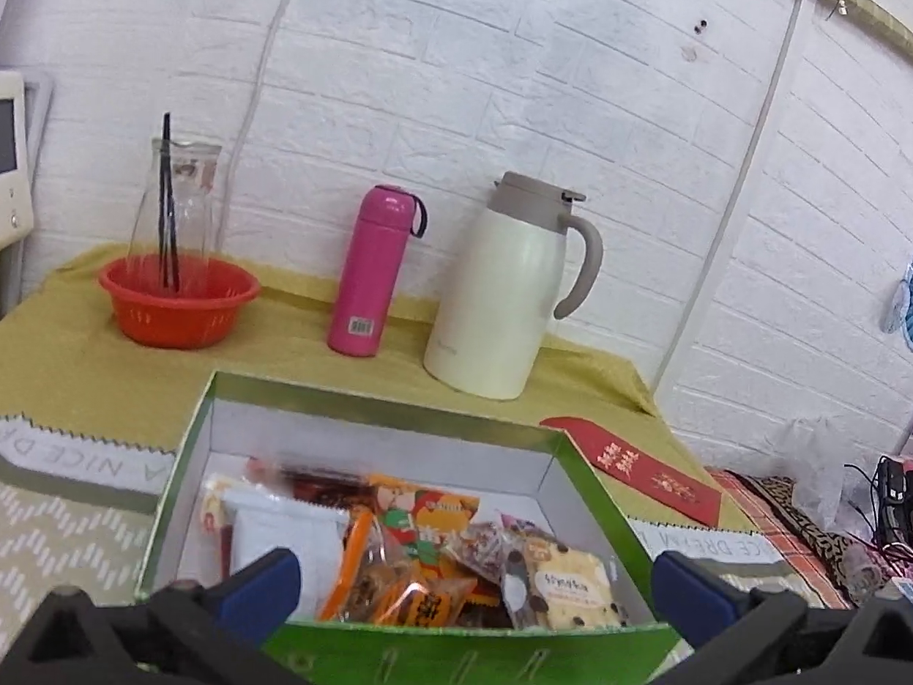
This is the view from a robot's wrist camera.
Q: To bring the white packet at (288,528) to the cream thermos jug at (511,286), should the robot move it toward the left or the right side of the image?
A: Right
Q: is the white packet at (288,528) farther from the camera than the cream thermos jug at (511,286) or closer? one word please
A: Closer
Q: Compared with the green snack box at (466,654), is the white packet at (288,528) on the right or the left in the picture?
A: Left
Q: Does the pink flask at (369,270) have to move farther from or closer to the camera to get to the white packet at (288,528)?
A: Closer
